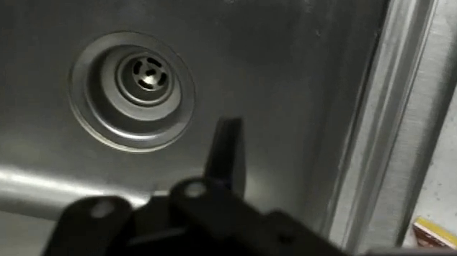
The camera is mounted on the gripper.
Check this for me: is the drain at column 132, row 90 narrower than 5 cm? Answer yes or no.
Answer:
no
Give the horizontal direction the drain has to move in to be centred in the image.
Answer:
right
